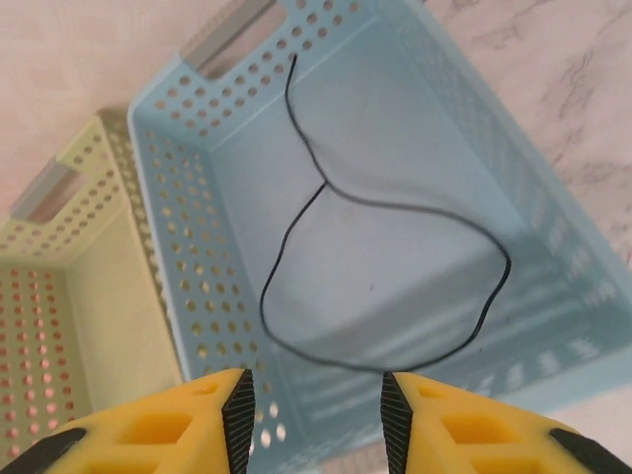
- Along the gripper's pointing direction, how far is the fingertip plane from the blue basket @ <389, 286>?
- 0.15 metres
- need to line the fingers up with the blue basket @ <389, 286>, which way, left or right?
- right
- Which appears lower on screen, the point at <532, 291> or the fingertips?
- the fingertips
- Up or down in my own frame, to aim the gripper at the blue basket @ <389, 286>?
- down
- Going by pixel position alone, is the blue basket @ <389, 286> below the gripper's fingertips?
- no
